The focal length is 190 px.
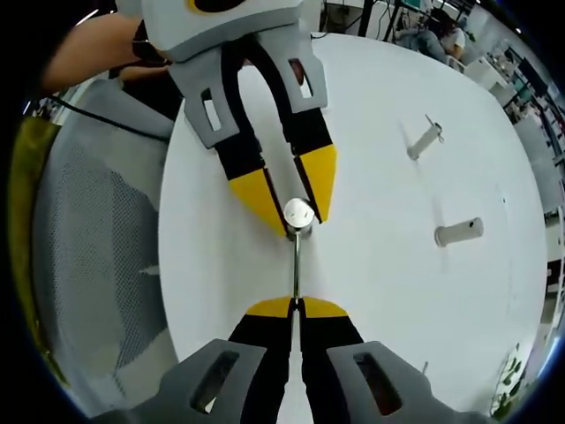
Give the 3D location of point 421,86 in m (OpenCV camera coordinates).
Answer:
(0.269, -0.268, 0.244)

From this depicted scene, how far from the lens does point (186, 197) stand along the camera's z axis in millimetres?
189

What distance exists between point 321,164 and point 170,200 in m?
0.182

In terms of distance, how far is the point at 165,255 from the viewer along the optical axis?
0.172 m

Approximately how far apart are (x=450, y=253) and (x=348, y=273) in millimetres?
145

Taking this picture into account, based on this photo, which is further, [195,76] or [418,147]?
[418,147]

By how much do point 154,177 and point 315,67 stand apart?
9.65 inches

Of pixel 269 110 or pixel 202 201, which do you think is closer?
pixel 202 201

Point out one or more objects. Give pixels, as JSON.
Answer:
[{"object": "thin steel cotter pin", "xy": [295, 265]}]

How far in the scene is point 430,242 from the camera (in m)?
0.172

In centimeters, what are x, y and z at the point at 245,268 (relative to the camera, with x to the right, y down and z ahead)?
(-4.3, 4.9, 17.0)

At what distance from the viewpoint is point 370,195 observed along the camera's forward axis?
18.6 centimetres

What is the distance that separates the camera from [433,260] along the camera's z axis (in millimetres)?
167

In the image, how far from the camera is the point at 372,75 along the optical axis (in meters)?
0.242

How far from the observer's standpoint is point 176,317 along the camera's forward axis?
15.5 centimetres

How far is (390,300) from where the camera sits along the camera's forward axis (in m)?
0.159

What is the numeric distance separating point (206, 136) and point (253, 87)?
20.9 centimetres

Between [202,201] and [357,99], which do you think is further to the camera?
[357,99]
